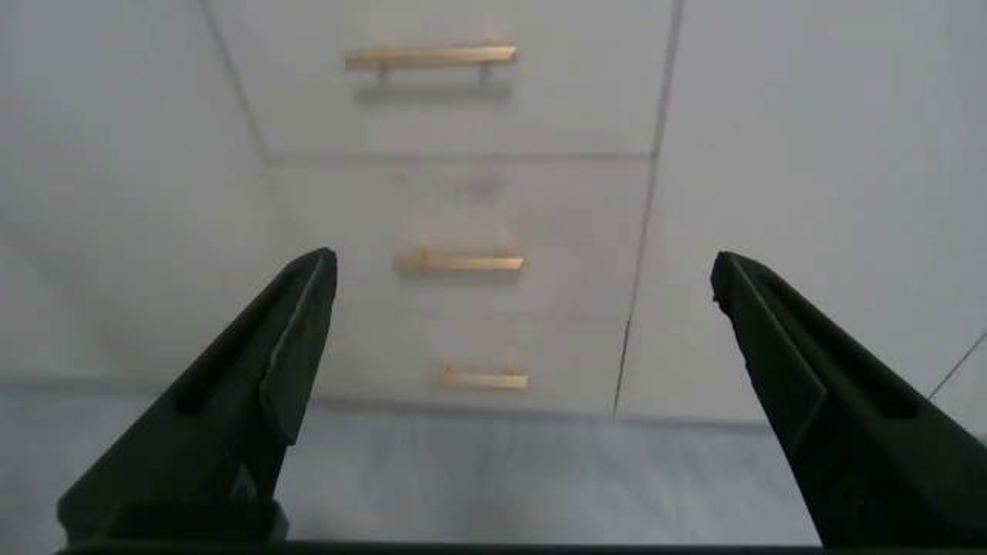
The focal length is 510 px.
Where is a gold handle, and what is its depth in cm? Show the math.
Location: (512, 380)
Edges: (437, 375), (526, 377)
Span in the image = √((526 - 437)² + (377 - 375)²) = 89 px
Actual span ≈ 13.9 cm
Distance from the camera = focal length × actual span / span in the image = 510 × 13.9 / 89 = 79.7 cm
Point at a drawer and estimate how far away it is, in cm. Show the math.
Location: (566, 100)
Edges: (239, 78), (660, 78)
Span in the image = 660 - 239 = 421 px
Actual span ≈ 39.0 cm
Distance from the camera = focal length × actual span / span in the image = 510 × 39.0 / 421 = 47.2 cm
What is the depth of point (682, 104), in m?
0.45
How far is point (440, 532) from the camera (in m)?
0.72
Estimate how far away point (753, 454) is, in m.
0.75
